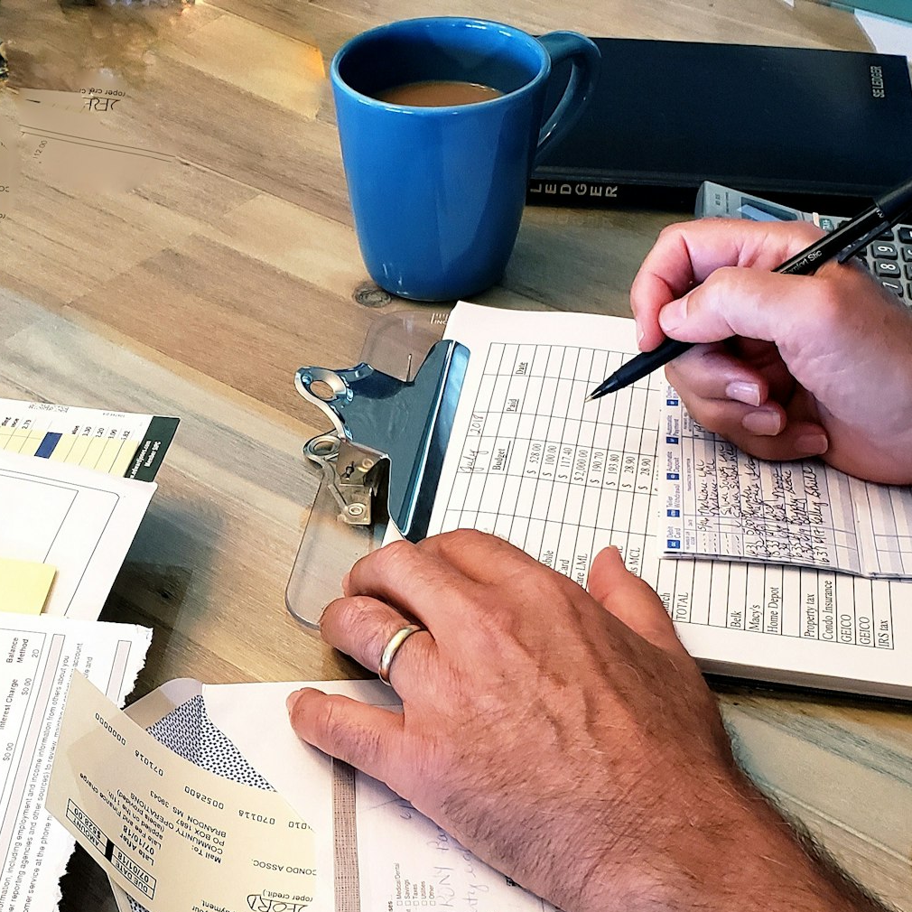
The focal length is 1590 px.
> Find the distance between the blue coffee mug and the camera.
56.6 centimetres
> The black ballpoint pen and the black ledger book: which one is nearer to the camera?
the black ballpoint pen
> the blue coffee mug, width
7.6 centimetres
